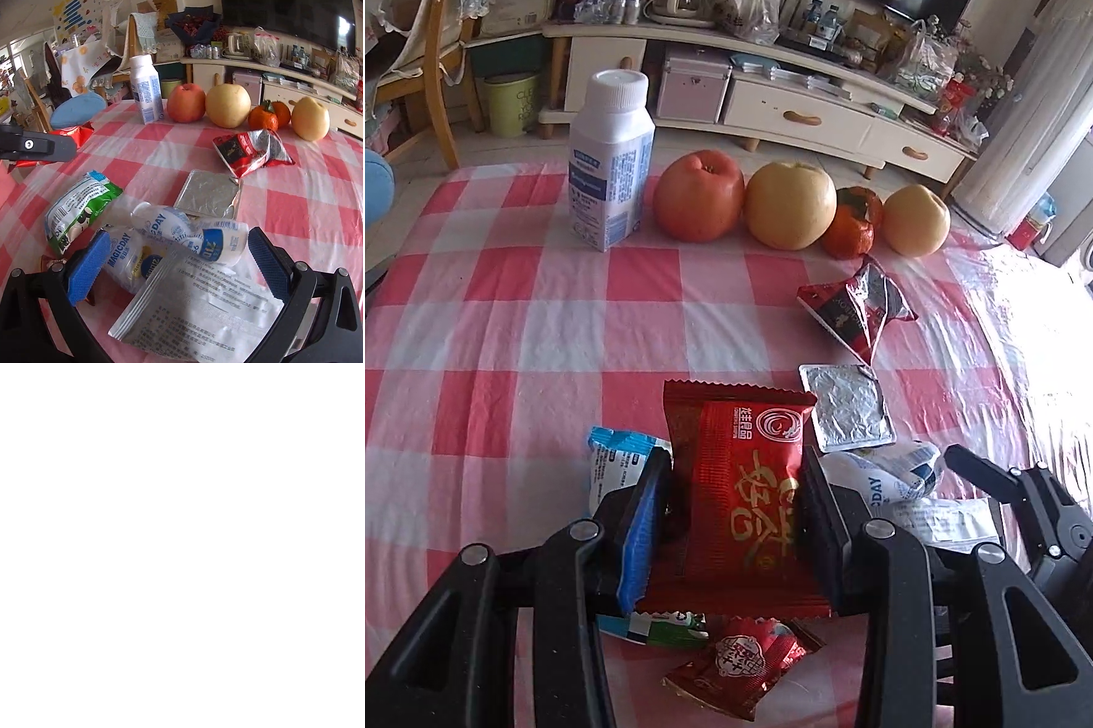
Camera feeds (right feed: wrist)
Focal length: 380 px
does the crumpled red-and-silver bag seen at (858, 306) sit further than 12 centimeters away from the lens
Yes.

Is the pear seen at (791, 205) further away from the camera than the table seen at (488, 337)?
Yes.

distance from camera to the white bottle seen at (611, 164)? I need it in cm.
21.5 centimeters.

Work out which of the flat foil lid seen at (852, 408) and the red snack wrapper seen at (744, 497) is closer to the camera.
The red snack wrapper.

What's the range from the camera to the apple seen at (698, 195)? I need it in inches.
10.4 inches.

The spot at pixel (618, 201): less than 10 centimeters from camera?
No.

